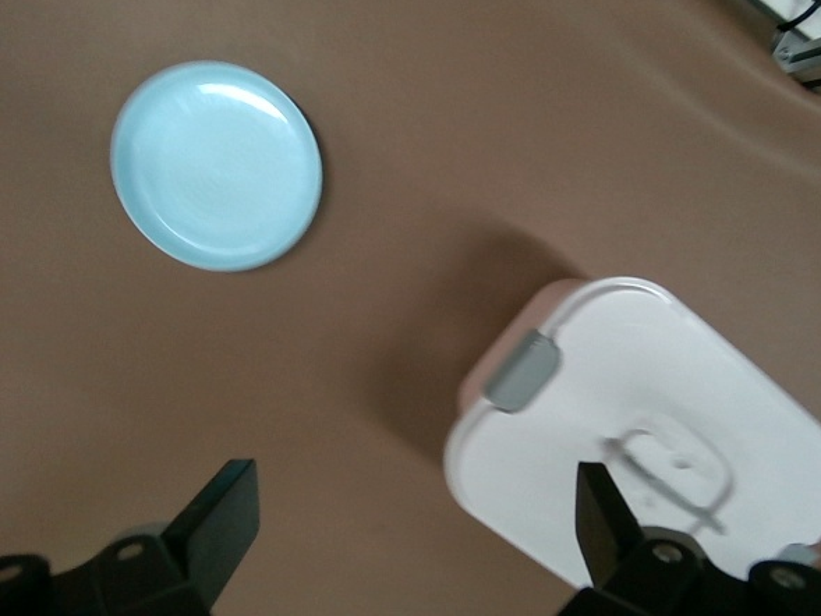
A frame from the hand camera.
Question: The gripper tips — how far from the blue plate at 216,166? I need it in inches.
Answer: 17.1 inches

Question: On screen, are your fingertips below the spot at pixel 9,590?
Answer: no

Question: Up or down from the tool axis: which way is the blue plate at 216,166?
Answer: up

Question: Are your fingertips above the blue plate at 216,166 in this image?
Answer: no

